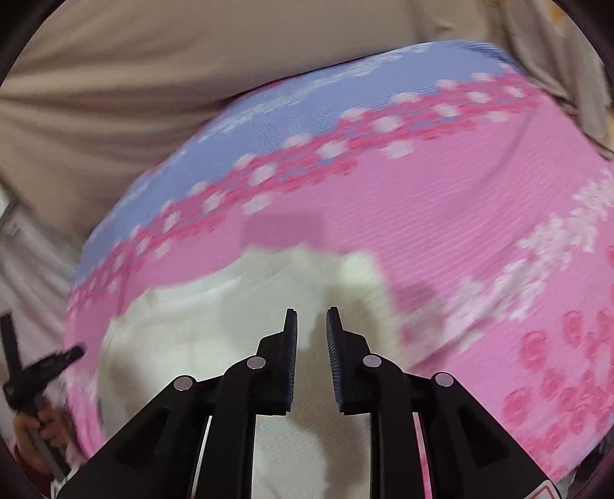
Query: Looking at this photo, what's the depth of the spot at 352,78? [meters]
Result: About 0.344 meters.
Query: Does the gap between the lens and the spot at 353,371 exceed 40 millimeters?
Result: Yes.
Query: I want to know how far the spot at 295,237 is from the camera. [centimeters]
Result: About 25.1 centimeters.
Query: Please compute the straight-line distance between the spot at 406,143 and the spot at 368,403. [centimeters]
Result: About 28.2 centimeters.
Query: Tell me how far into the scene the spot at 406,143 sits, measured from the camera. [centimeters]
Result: About 25.0 centimeters.
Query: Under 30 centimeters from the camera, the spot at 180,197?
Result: No.
